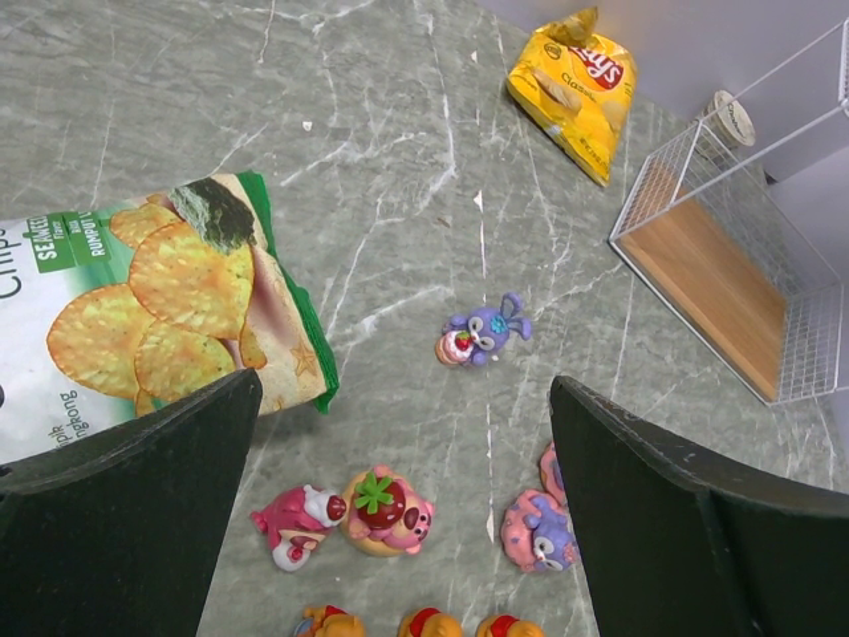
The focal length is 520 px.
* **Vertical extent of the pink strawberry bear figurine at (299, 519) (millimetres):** 63
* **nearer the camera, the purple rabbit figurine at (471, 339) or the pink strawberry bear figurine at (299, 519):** pink strawberry bear figurine
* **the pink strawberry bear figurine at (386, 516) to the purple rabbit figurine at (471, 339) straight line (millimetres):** 157
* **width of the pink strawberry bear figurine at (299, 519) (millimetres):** 36
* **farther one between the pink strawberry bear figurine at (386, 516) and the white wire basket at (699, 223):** white wire basket
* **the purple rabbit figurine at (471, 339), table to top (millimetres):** 78
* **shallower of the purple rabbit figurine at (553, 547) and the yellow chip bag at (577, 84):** purple rabbit figurine
